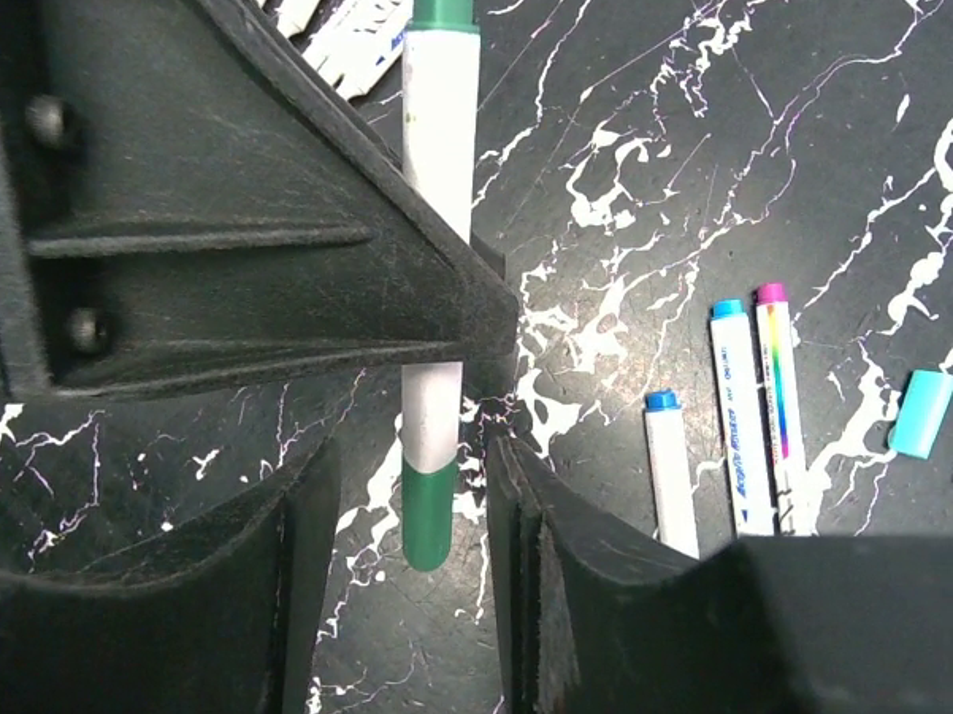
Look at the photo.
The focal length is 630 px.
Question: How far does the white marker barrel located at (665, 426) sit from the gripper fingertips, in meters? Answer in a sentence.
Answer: The distance from the fingertips to the white marker barrel located at (665, 426) is 0.119 meters.

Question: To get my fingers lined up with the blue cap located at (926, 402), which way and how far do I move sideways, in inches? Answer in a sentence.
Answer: The sideways correction needed to align the end effector with the blue cap located at (926, 402) is 7.0 inches to the right.

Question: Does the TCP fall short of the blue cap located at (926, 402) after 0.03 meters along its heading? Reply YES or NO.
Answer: YES

